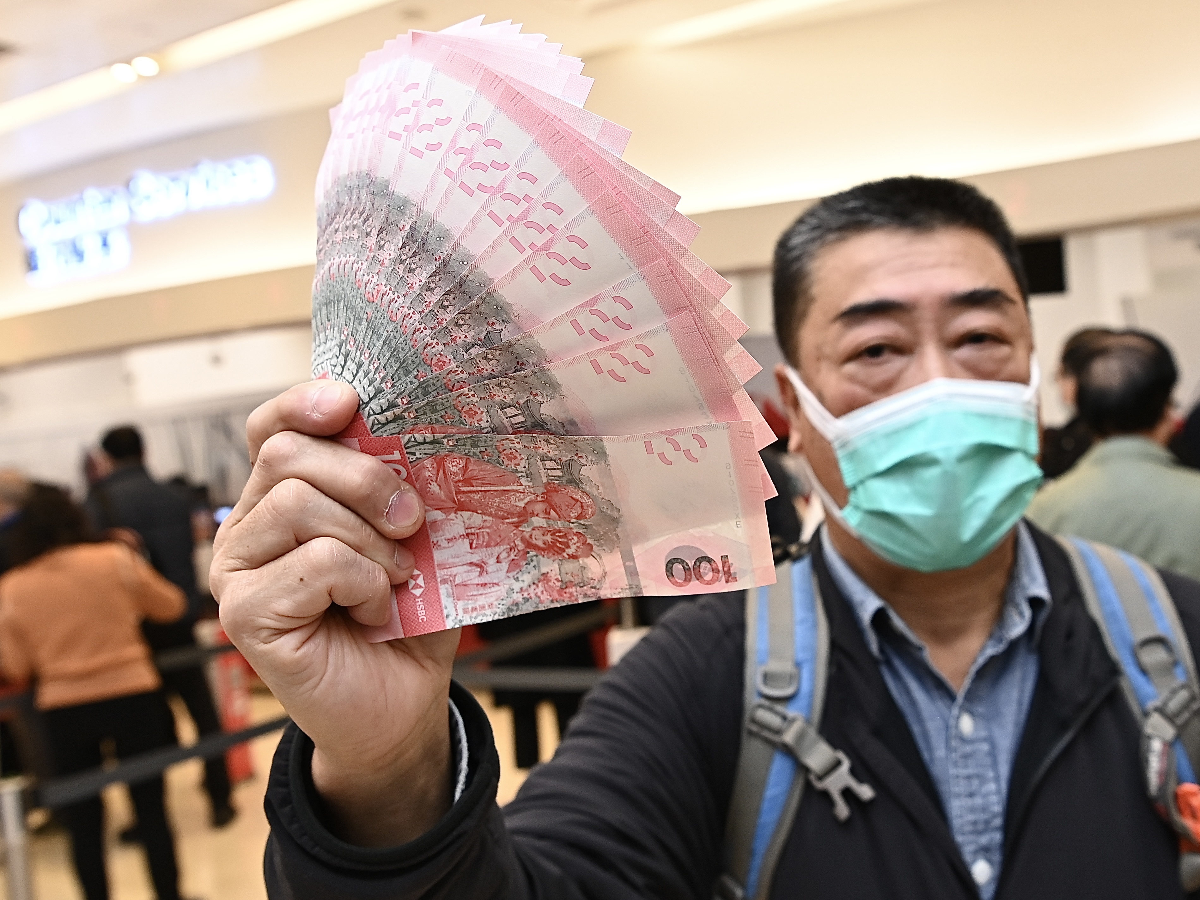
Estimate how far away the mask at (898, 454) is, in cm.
55.0
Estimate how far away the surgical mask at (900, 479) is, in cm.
55.0
